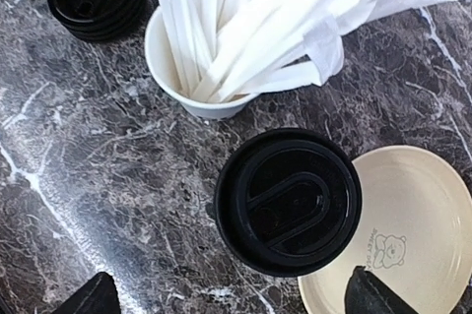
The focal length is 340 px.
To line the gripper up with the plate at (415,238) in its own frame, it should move 182 mm to the right and 143 mm down.
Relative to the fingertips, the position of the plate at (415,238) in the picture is higher.
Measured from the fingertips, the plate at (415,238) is 275 mm away.
